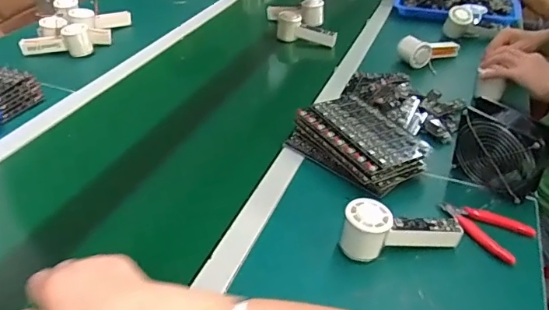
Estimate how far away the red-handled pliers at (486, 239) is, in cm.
62.9
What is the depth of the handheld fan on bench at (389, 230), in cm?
59.2
